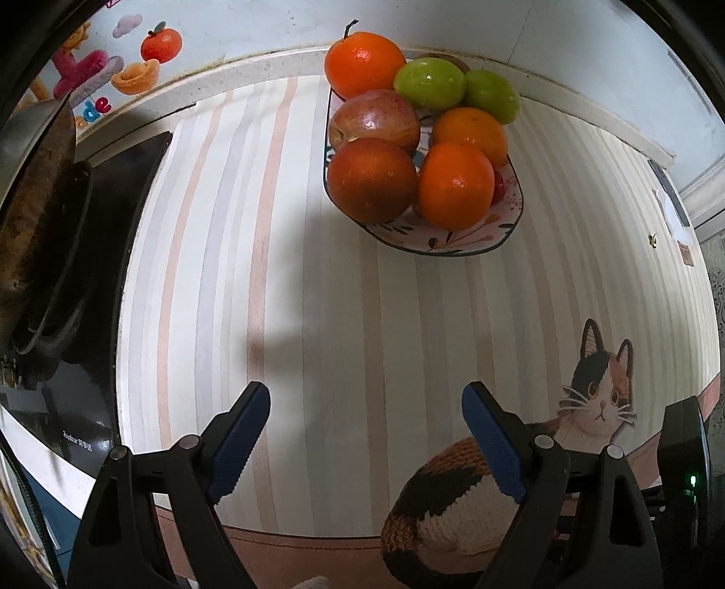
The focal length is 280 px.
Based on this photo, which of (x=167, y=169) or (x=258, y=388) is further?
(x=167, y=169)

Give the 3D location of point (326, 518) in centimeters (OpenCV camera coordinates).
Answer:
(-2.5, 14.5, 14.8)

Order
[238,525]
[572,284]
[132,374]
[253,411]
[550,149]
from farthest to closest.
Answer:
[550,149] → [572,284] → [132,374] → [238,525] → [253,411]

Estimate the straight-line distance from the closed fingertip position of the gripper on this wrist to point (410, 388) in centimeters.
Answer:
5.4

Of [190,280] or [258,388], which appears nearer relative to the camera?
[258,388]

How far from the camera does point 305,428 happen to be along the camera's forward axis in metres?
0.164

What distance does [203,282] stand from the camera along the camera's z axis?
0.607 ft

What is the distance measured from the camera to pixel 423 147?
210mm

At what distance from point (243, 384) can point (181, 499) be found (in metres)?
0.131

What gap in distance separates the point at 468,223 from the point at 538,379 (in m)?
0.127

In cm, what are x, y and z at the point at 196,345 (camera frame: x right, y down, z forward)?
(-12.2, 2.7, 17.4)

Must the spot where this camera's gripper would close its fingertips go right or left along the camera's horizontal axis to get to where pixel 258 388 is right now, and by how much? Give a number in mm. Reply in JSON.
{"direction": "left", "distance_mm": 41}

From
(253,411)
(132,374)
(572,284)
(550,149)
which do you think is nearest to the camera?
(253,411)

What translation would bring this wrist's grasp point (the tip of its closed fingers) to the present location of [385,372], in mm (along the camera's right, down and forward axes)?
(14, 7, 44)

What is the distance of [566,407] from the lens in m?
0.168

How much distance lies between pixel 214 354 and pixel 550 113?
1.635 feet

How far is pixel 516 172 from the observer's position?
219 millimetres

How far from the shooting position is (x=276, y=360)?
174 millimetres

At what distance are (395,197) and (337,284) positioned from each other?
7.2 centimetres

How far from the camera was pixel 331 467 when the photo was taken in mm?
158

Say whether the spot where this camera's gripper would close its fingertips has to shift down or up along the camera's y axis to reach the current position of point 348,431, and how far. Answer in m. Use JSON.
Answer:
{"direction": "down", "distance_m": 0.044}

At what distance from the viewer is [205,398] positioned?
165 millimetres

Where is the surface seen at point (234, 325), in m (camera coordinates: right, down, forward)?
(-0.091, 0.012, 0.178)

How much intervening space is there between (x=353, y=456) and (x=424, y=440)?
0.047m

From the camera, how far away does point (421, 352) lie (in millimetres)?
178

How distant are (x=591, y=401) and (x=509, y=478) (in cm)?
18.9

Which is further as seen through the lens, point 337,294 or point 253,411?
point 337,294
